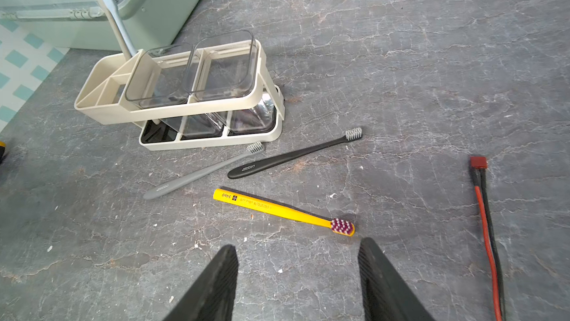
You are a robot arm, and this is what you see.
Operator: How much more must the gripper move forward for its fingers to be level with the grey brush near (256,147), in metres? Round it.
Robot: 0.20 m
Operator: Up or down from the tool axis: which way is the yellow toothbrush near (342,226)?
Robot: Down
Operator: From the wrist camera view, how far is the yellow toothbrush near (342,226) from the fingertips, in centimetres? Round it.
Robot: 15 cm
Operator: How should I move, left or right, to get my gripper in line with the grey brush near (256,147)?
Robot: Left
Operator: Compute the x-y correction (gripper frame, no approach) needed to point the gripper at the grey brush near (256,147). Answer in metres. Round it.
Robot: Left: 0.05 m and down: 0.06 m
